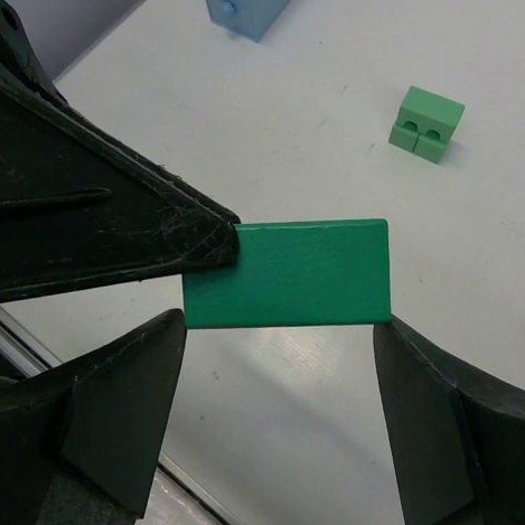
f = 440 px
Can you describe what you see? My black gripper is holding a green rectangular block above a white surface, with a smaller green block and part of a blue object lying beyond it.
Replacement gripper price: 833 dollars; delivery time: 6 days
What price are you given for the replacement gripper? The replacement gripper's price is 833 dollars.
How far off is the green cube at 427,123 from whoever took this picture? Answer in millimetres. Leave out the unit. 446
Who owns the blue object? I can't tell from the photo who owns it.
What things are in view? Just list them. Black gripper fingers, two green blocks, part of a blue object, white surface
